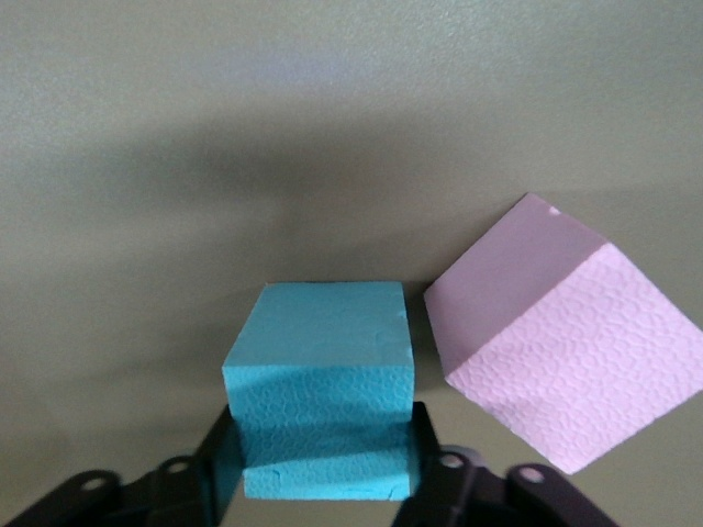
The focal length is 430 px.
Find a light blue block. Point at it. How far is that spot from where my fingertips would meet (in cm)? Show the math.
Where the fingertips would meet: at (325, 420), depth ≈ 16.4 cm
Light blue block: at (319, 370), depth ≈ 12.6 cm
Forward = object depth - fingertip depth = 12.6 - 16.4 = -3.8 cm
Right of the fingertips ≈ 0.0 cm
Down from the fingertips ≈ -2.9 cm
Distance = √(forward² + right² + down²) = √((-3.8)² + 0.0² + (-2.9)²) = 4.8 cm
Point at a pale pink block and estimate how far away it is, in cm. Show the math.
Position in the image: (601, 356)
Edges: (492, 413), (635, 267)
Size in pixels = √((635 - 492)² + (413 - 267)²) = 204 px
True size ≈ 5.7 cm
Distance = focal length × true size / size in pixels = 430 × 5.7 / 204 = 12.0 cm
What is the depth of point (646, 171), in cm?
15.8
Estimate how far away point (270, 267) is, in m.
0.179
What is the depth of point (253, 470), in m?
0.141
